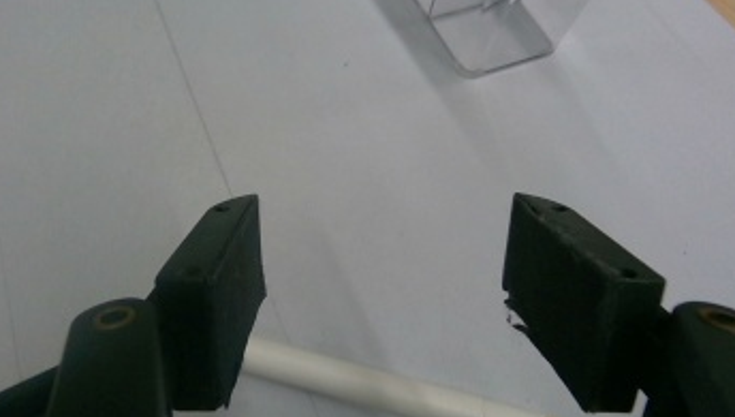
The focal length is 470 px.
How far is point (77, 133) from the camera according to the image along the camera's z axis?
0.203m

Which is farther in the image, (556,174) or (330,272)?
(556,174)

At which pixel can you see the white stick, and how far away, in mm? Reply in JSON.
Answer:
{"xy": [394, 390], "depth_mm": 174}

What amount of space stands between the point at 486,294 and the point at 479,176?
2.17 inches

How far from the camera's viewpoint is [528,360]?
0.186 m

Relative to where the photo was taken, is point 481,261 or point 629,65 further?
point 629,65

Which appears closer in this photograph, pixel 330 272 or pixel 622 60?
pixel 330 272

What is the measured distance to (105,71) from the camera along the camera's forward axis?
0.716 feet

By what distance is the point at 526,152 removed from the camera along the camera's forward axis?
0.226 meters

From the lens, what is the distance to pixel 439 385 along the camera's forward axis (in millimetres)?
177

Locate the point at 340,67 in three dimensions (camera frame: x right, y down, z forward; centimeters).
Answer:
(-1.4, -7.2, 23.5)

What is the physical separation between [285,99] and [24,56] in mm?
130

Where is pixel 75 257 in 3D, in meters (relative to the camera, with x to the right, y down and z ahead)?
(-0.117, 0.020, 0.180)

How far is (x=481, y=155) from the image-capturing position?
8.77 inches

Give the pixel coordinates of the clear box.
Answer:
[473, 1]

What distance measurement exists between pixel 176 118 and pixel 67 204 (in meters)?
0.060

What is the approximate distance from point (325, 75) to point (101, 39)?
0.115 m

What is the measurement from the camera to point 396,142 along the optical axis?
22.0cm

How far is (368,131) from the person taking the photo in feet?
0.725
